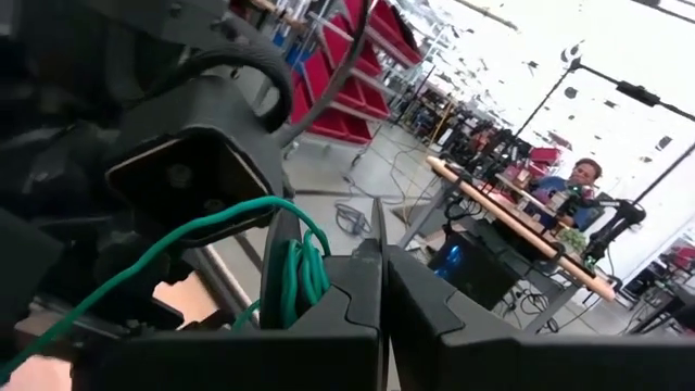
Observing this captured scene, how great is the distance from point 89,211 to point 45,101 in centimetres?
5.3

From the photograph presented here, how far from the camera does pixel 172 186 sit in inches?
4.89

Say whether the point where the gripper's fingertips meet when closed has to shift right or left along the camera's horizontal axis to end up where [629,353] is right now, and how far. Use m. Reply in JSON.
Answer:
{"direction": "right", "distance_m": 0.018}

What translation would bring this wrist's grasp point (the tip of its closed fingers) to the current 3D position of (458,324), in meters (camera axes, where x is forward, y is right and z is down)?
(-0.049, 0.008, 0.003)

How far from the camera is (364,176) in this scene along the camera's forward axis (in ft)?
12.287

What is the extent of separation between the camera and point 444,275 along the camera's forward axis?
2.310 metres

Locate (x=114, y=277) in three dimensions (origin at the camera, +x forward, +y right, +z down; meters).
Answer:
(0.123, -0.083, 0.028)

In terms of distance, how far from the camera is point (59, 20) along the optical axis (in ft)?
0.428

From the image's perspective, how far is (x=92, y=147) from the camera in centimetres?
12.2

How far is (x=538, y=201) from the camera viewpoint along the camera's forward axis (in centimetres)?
205.1

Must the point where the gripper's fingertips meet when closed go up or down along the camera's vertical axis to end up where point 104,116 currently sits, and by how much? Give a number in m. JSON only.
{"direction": "up", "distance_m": 0.052}

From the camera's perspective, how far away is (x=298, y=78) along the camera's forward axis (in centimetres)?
308.5

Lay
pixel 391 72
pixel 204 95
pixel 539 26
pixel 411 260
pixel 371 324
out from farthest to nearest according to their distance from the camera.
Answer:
pixel 539 26, pixel 391 72, pixel 204 95, pixel 411 260, pixel 371 324

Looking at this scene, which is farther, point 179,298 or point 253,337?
point 179,298

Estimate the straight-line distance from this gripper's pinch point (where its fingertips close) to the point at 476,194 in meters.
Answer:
2.041

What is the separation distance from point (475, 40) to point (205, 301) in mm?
5333

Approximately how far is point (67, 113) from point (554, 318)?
2730 millimetres

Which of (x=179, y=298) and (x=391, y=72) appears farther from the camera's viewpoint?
(x=391, y=72)

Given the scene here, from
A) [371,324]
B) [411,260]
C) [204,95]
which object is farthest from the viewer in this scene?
[204,95]

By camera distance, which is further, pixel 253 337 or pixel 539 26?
pixel 539 26

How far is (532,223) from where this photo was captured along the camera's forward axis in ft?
6.752

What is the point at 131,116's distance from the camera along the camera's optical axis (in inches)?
5.16

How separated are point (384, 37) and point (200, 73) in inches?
121.50

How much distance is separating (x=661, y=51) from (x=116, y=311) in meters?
4.878

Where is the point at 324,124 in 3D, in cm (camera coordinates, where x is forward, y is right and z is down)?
(319.1, -22.7, -66.6)

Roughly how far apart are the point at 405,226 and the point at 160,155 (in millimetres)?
3192

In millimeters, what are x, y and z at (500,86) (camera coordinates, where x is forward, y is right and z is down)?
(4784, 2069, -1526)
